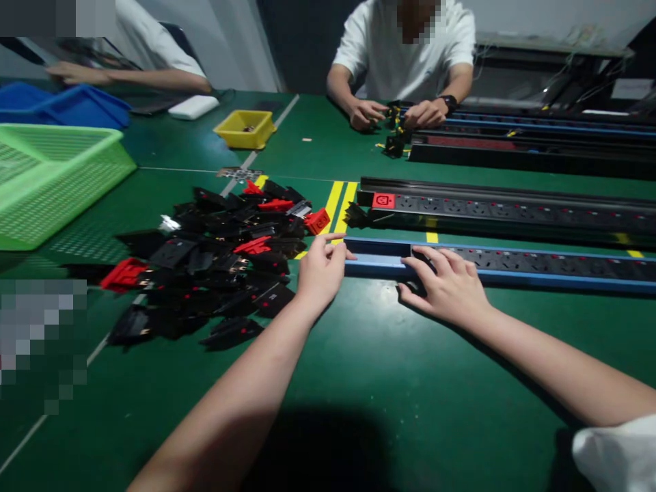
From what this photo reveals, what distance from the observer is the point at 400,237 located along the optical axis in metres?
0.371

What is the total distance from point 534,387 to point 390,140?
668mm

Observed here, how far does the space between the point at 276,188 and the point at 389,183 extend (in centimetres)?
22.8

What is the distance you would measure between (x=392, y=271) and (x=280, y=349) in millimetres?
200

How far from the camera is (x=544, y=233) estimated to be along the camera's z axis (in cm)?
33.2

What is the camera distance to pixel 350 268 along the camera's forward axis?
13.30 inches

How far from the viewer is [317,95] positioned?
0.809 metres

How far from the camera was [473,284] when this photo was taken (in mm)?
250

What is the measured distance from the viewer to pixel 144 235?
380 mm

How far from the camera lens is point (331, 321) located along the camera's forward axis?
30.2 cm

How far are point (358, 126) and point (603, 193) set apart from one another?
2.069 ft

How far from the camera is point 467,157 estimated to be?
0.457 m

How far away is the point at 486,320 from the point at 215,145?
0.785 m

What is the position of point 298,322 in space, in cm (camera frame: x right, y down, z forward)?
(-3.1, 11.6, 25.3)

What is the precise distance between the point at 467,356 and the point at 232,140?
765 mm

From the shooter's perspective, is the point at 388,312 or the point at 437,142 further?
the point at 437,142

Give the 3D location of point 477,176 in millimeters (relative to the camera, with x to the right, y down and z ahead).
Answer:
(352, -219, 440)

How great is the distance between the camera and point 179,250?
354 mm

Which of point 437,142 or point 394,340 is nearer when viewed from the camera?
point 394,340

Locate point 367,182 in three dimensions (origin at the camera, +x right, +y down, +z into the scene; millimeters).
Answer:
(86, -178, 435)
